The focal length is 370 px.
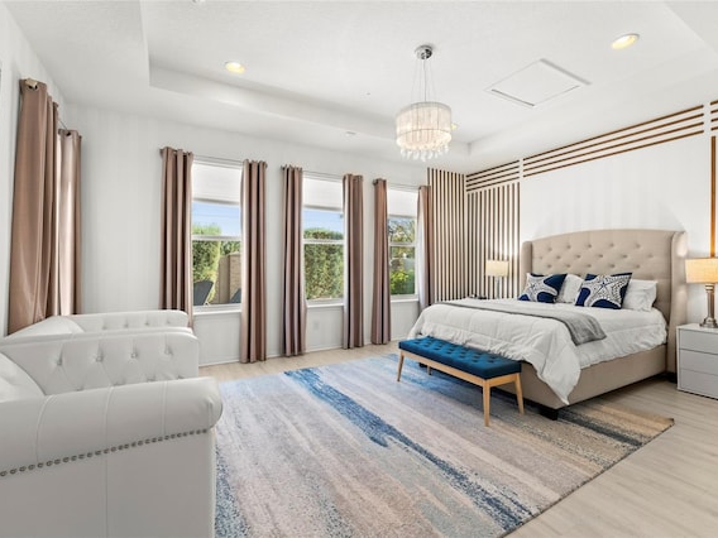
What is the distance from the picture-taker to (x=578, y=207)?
15.8 ft

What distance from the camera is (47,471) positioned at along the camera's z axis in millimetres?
1020

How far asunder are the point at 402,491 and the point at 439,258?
4511 millimetres

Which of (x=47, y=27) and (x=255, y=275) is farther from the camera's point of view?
(x=255, y=275)

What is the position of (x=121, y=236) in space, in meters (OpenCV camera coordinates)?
(-2.48, -0.34, 3.85)

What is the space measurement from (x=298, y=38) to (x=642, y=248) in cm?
416

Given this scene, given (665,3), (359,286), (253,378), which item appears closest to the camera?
(665,3)

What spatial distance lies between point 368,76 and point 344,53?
444 mm

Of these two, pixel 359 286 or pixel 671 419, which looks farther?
pixel 359 286

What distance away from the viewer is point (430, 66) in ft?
11.0

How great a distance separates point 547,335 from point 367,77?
9.31ft

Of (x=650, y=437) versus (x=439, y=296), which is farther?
(x=439, y=296)

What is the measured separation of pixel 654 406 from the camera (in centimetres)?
306

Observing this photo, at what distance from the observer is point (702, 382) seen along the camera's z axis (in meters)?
3.25

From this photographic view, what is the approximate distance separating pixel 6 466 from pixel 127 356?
43.0 inches

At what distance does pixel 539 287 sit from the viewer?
4567mm

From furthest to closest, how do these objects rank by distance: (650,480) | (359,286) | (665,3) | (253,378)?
1. (359,286)
2. (253,378)
3. (665,3)
4. (650,480)

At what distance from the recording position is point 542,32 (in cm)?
287

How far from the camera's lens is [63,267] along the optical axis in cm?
318

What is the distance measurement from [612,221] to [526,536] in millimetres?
4095

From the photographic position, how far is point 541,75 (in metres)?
3.50

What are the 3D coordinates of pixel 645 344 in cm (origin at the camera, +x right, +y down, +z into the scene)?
(270, 71, 346)

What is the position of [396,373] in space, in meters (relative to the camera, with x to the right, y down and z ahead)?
(0.40, 1.13, 3.96)
